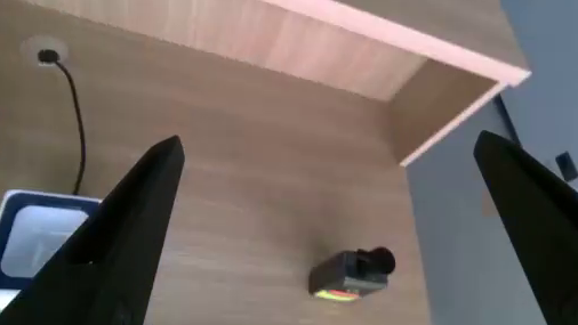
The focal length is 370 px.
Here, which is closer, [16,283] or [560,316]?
[560,316]

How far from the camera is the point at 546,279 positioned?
0.299ft

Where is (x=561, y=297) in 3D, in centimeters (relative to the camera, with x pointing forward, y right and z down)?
(8.6, 6.4, 3.2)

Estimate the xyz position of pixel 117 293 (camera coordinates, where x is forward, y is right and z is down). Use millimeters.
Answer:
(81, -36, 28)

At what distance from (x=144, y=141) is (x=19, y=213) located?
168mm

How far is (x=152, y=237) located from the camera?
102 mm

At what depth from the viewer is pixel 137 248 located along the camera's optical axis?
0.302 ft

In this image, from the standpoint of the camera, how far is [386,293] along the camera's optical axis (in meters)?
0.548

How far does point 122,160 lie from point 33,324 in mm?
445

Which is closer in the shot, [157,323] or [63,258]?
[63,258]

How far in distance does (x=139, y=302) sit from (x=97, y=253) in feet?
0.058

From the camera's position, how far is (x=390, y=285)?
0.553 meters

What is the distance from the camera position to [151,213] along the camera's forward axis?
101mm

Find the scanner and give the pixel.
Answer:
(31,241)

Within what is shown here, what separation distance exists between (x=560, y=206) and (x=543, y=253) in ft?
0.043

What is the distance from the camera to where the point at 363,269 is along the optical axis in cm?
45.0

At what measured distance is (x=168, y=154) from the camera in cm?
11.5

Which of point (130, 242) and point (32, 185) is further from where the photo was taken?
point (32, 185)
